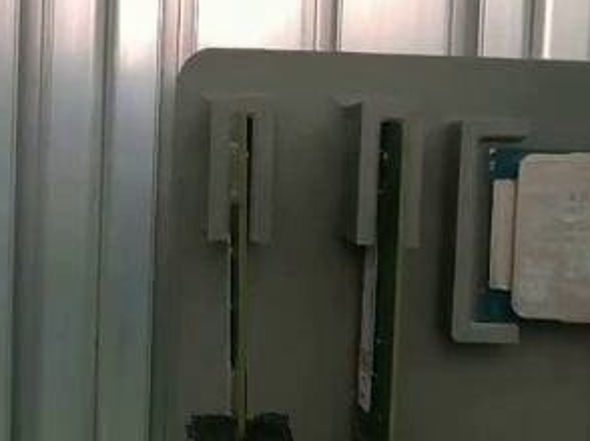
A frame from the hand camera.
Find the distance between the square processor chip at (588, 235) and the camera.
It's about 21.2 centimetres away.

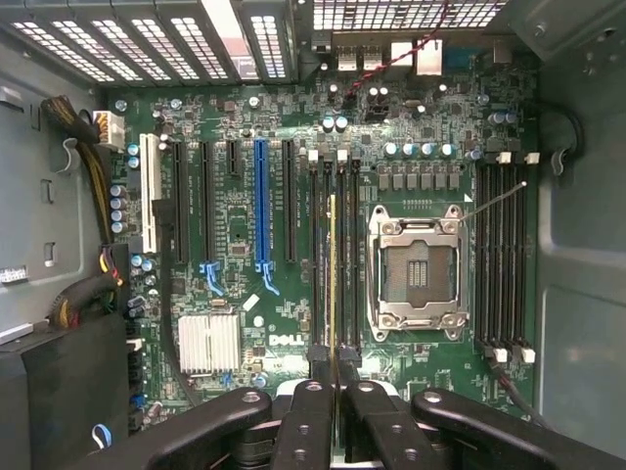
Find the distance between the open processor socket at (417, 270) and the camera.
It's about 29.0 centimetres away.

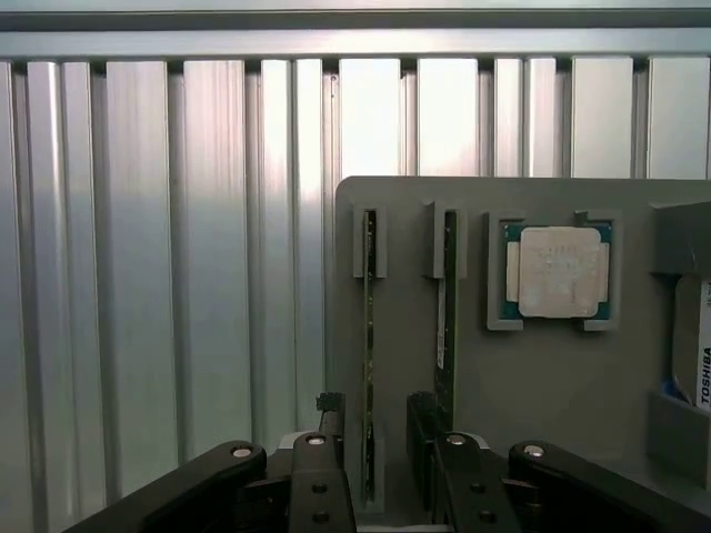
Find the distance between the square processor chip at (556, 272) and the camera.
It's about 20.6 centimetres away.

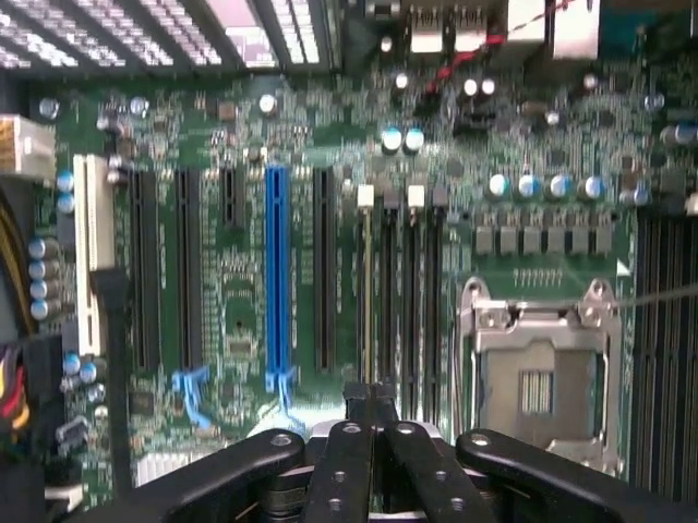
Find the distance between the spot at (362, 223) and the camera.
It's about 19.1 centimetres away.

